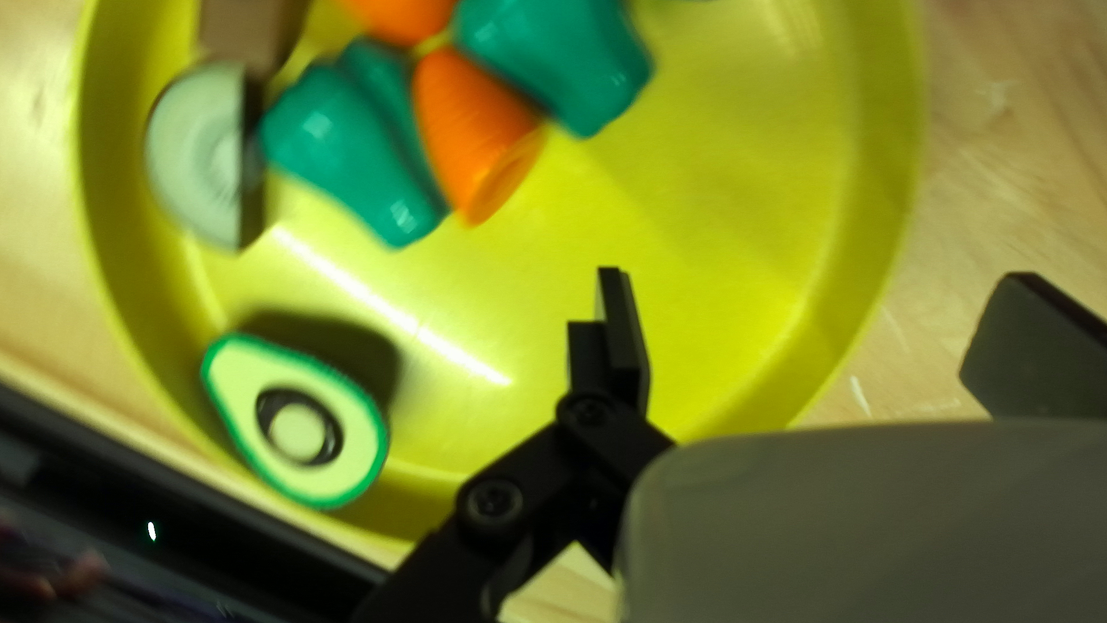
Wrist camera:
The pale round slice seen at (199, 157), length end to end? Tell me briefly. Maybe 4.6 cm.
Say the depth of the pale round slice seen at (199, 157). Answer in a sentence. I'd estimate 16.8 cm.
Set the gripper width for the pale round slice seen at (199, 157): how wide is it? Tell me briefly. Looks like 2.6 cm.
